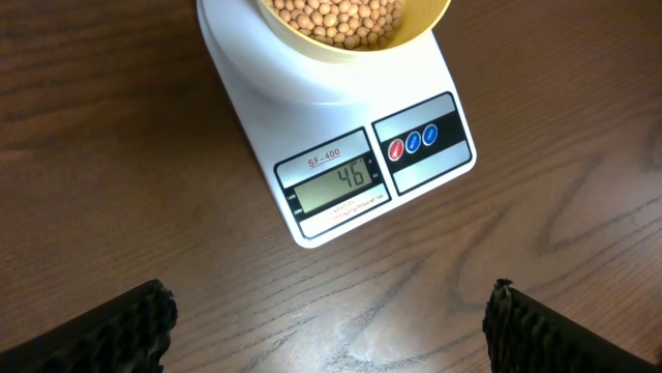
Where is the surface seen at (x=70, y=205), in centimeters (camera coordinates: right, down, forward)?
(-16.5, 1.2, 20.8)

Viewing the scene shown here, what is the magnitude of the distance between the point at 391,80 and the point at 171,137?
0.153 m

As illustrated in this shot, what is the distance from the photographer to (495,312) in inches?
3.85

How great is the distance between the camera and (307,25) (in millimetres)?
190

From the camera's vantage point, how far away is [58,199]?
20.7cm

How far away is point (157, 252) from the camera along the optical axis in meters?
0.217

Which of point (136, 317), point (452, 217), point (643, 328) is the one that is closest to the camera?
point (136, 317)

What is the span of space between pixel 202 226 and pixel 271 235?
0.046 m

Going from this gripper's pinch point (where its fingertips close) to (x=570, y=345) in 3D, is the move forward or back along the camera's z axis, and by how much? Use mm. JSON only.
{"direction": "back", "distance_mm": 28}

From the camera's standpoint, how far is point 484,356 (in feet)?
0.869

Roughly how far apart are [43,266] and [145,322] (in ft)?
0.576

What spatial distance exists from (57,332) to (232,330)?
17.6 cm

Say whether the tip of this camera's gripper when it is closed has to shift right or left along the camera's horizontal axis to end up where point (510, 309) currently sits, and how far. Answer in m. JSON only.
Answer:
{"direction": "right", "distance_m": 0.048}

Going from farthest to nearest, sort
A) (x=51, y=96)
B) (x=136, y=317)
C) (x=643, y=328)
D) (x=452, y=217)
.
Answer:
(x=643, y=328), (x=452, y=217), (x=51, y=96), (x=136, y=317)

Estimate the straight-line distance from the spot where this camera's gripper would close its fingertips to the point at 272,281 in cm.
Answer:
14.7

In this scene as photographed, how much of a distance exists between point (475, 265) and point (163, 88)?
0.264 m

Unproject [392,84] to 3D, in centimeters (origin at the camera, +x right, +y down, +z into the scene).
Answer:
(4.0, -7.1, 23.2)

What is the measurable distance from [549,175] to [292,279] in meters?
0.233

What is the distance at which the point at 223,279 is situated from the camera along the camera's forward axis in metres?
0.226

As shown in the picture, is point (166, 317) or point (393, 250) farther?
point (393, 250)

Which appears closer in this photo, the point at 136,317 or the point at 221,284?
the point at 136,317

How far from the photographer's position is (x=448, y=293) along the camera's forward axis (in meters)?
0.261

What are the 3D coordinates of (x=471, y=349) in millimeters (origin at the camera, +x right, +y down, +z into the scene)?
(108, 128, 263)

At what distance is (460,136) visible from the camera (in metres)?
0.251

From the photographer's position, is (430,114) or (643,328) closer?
(430,114)

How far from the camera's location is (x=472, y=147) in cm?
25.6

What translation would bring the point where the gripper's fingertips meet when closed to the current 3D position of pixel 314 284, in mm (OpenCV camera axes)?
(-13, 35, 143)
